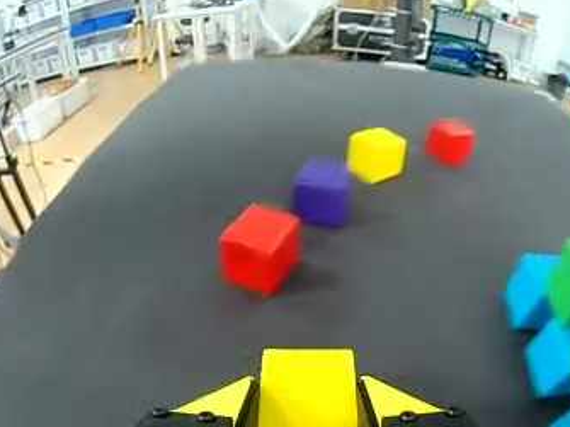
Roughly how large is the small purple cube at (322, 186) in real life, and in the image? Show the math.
Real size ≈ 4.2 cm
Endpoints: (318, 223), (326, 158)
Size in the image = √((326 - 318)² + (223 - 158)²) = 65 px
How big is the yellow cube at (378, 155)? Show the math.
Real size ≈ 4.3 cm
Endpoints: (347, 155), (404, 155)
Size in the image = 404 - 347 = 57 px
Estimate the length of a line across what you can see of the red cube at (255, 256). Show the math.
Real size ≈ 4.2 cm
Endpoints: (245, 286), (272, 210)
Size in the image = √((272 - 245)² + (286 - 210)²) = 81 px
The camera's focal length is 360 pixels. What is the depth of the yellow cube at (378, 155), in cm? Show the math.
Depth = focal length × real size / size in the image = 360 × 4.3 / 57 = 27.2 cm
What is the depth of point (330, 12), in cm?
332.1
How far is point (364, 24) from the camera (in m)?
3.031
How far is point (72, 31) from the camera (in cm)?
303.1
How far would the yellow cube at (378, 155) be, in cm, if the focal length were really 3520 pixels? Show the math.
Depth = focal length × real size / size in the image = 3520 × 4.3 / 57 = 265.5 cm
